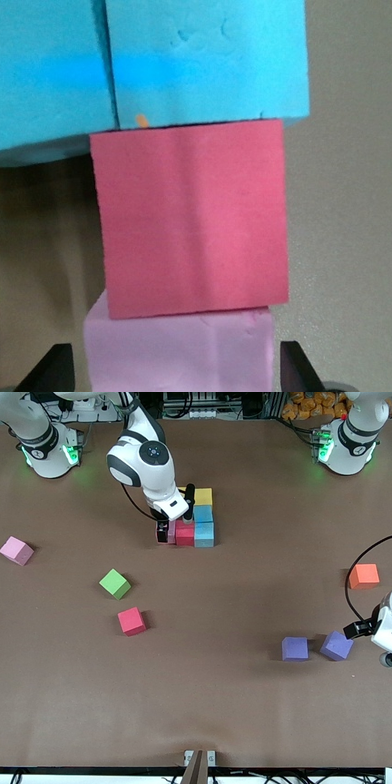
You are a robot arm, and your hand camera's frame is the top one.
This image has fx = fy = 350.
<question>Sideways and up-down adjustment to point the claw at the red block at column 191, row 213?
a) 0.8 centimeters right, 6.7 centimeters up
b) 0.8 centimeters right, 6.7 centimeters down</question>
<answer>a)</answer>
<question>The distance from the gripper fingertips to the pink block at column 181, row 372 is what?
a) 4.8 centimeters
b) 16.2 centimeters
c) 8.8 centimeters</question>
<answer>a)</answer>
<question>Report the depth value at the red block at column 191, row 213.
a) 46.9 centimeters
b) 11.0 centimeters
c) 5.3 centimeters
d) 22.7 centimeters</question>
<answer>b)</answer>
